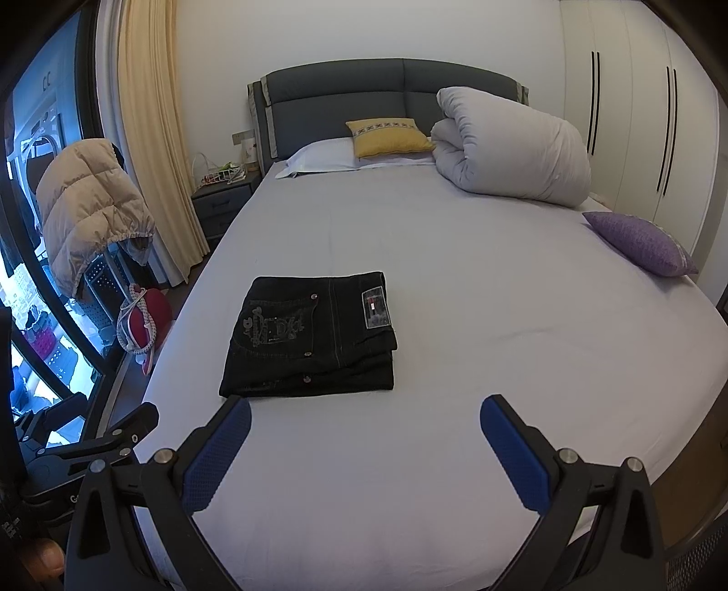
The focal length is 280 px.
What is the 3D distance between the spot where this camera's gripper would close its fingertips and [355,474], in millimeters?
199

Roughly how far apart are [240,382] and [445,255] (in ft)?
1.635

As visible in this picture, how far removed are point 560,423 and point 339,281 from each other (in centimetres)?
42.9

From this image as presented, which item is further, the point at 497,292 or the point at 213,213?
the point at 213,213

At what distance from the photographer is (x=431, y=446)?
291mm

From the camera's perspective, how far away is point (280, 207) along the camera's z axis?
0.929 metres

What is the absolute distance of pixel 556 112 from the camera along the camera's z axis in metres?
1.462

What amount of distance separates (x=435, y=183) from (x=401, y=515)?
1.112 m

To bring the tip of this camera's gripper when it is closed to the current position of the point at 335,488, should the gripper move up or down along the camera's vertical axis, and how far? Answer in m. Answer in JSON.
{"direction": "down", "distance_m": 0.152}

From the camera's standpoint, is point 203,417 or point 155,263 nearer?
point 203,417

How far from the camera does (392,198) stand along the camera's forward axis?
3.005ft

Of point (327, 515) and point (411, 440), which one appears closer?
point (327, 515)

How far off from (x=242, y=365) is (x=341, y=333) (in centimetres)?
15.7

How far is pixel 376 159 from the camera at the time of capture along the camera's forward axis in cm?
128.3

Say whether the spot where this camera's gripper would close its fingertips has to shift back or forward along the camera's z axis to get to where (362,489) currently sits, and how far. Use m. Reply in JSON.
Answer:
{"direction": "forward", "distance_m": 0.127}

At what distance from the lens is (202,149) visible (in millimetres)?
1501

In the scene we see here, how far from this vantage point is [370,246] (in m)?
0.654

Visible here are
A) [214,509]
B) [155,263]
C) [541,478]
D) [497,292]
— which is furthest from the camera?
[155,263]

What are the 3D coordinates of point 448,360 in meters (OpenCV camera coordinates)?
(0.123, 0.067, 0.387)

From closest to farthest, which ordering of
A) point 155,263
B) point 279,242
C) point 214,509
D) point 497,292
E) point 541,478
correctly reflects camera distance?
point 541,478 → point 214,509 → point 497,292 → point 279,242 → point 155,263

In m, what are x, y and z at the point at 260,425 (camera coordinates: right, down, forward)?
(-0.132, 0.142, 0.318)

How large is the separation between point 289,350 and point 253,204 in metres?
0.839

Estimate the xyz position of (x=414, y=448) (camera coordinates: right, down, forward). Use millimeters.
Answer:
(59, 154, 291)

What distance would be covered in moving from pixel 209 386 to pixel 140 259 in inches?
40.02

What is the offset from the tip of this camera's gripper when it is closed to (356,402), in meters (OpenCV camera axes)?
(-0.011, 0.076, 0.214)

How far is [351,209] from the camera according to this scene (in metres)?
0.858

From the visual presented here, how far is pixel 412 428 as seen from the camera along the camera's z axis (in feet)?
1.020
